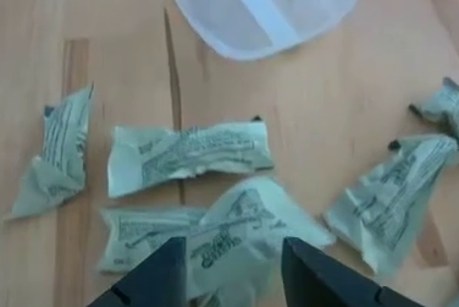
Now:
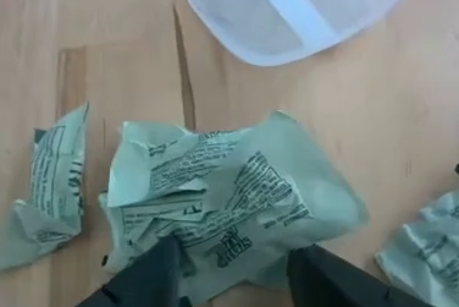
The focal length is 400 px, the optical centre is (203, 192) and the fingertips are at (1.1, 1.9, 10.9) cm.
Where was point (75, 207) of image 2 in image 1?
[80, 167]
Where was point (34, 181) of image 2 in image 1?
[47, 146]
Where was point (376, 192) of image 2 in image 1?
[326, 164]
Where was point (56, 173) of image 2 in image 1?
[65, 139]
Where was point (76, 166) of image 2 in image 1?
[81, 136]
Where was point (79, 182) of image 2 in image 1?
[84, 149]
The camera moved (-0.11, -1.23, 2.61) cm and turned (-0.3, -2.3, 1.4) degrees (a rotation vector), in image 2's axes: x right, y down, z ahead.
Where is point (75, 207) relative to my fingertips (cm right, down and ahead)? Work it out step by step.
Match in image 1: (80, 167)
Lens distortion: small
Without the rotation = (80, 167) rotated by (0.3, 2.3, -1.4) degrees = (97, 168)
Disparity in y = 168 − 207 = -39 px
Pixels from centre = 168 − 192 = -24 px
Depth = (focal length × move down − pixels from centre × move ahead) / disparity = (400 × (-1.23) − (-24) × 2.61) / (-39) = (-492 − (-62.64)) / (-39) = -429.36 / (-39) = 11.0 cm
Right of the camera = (x − centre x) × depth / focal length = (75 − 203) × 11.0 / 400 = -3.5 cm
Down from the camera = (y − centre y) × depth / focal length = (207 − 192) × 11.0 / 400 = 0.4 cm
From the fingertips = (right, down, depth) − fingertips = (-3.5, 0.4, 11.0) − (1.1, 1.9, 10.9) = (-4.6, -1.5, 0.1) cm
Between the fingers? maybe
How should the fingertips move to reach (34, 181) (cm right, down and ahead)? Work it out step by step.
Match in image 1: (47, 146)
Lens distortion: small
Without the rotation = (47, 146) rotated by (0.3, 2.3, -1.4) degrees = (64, 148)
Disparity in y = 148 − 181 = -33 px
Pixels from centre = 148 − 192 = -44 px
Depth = (focal length × move down − pixels from centre × move ahead) / disparity = (400 × (-1.23) − (-44) × 2.61) / (-33) = (-492 − (-114.84)) / (-33) = -377.16 / (-33) = 11.4 cm
Right of the camera = (x − centre x) × depth / focal length = (34 − 203) × 11.4 / 400 = -4.8 cm
Down from the camera = (y − centre y) × depth / focal length = (181 − 192) × 11.4 / 400 = -0.3 cm
From the fingertips = (right, down, depth) − fingertips = (-4.8, -0.3, 11.4) − (1.1, 1.9, 10.9) = (-5.9, -2.2, 0.5) cm
Between the fingers? no
